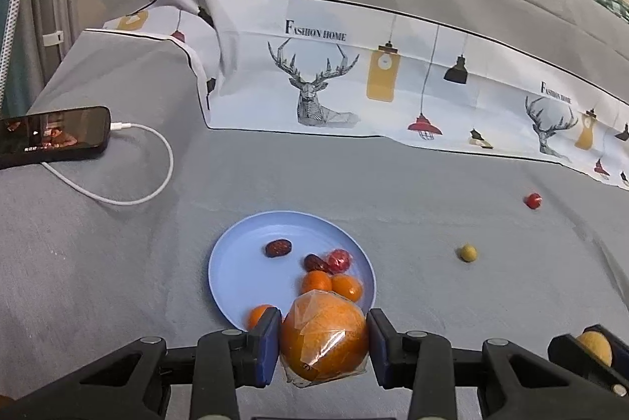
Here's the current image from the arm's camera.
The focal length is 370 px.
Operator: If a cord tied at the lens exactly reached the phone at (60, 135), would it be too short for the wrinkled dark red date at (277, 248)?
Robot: yes
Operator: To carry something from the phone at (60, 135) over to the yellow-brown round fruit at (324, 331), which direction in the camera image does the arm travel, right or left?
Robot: right
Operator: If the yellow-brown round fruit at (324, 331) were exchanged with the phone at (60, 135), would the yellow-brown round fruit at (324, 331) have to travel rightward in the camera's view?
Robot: no
